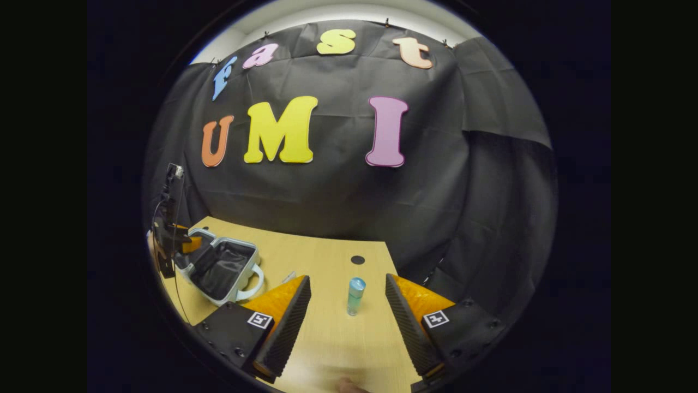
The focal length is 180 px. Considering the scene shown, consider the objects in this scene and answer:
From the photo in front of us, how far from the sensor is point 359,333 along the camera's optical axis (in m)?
0.368

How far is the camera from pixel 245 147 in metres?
0.708

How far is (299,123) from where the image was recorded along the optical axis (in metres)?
0.646

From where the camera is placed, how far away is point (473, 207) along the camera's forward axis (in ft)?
2.423

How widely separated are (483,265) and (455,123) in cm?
79.6

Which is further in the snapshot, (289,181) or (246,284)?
(289,181)

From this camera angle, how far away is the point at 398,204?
785 mm

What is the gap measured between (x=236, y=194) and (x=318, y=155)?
18.56 inches

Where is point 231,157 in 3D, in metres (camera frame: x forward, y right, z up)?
(0.731, -0.581, 0.319)

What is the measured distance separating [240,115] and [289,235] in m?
0.738

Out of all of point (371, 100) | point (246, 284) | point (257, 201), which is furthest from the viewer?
point (257, 201)

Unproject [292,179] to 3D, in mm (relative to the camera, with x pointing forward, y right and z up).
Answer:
(730, -229, 164)

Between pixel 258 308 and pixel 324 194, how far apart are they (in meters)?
0.689

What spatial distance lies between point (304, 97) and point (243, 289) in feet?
2.858

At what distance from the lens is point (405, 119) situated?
2.053 feet

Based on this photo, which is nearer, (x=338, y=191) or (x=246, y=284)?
(x=246, y=284)

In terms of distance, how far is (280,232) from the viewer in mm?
839

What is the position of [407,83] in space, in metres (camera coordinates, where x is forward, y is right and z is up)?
(0.554, 0.270, 0.646)

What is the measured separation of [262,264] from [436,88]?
1.155 meters

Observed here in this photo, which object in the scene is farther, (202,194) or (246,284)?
(202,194)

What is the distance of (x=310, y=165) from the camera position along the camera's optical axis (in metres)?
0.709

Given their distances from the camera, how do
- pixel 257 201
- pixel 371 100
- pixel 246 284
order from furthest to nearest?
pixel 257 201 → pixel 371 100 → pixel 246 284

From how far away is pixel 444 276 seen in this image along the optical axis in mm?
917
